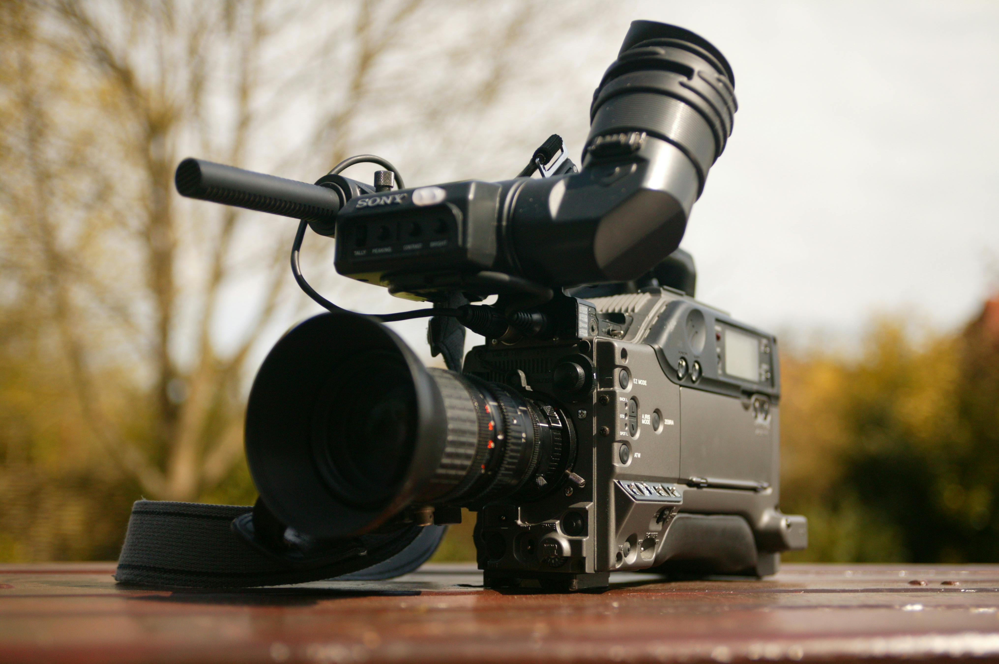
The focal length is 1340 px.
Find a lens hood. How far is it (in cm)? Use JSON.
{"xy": [342, 426], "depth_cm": 78.8}
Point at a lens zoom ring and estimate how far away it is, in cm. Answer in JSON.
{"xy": [456, 433], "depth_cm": 74.1}
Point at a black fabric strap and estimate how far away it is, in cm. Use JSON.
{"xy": [244, 563], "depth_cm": 85.2}
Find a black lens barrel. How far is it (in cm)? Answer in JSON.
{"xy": [668, 93], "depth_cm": 82.4}
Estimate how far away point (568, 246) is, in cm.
79.3
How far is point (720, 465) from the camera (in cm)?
96.8
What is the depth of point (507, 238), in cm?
80.3
